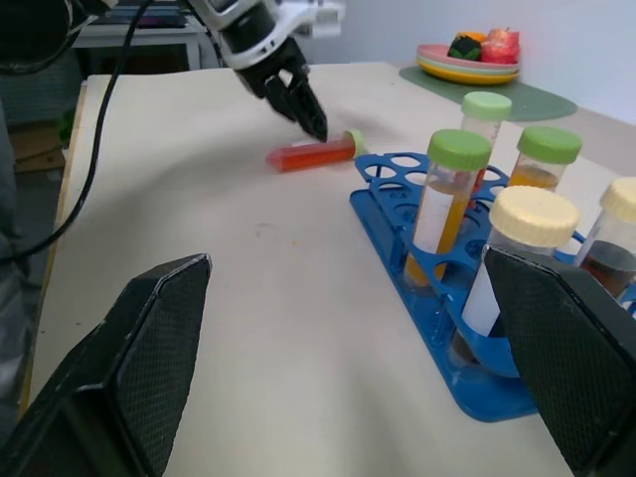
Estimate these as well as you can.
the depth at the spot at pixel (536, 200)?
about 17.8 cm
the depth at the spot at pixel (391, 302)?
about 28.8 cm
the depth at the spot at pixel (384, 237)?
about 33.3 cm
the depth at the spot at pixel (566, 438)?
about 6.9 cm
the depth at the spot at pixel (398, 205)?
about 31.5 cm
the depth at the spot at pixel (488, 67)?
about 72.6 cm
